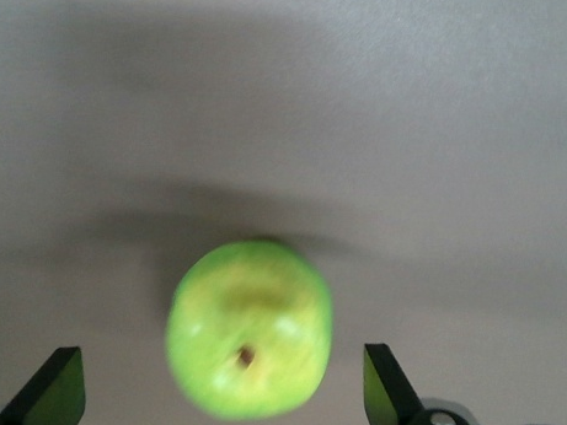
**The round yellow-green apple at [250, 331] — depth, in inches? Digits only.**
8.2

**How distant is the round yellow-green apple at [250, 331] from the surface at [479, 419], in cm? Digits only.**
18.0

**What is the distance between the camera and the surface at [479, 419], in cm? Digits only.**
30.4

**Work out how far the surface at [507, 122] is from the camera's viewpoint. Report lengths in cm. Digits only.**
23.5

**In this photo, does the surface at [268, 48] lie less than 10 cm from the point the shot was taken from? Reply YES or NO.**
NO

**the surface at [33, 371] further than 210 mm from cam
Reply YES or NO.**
YES

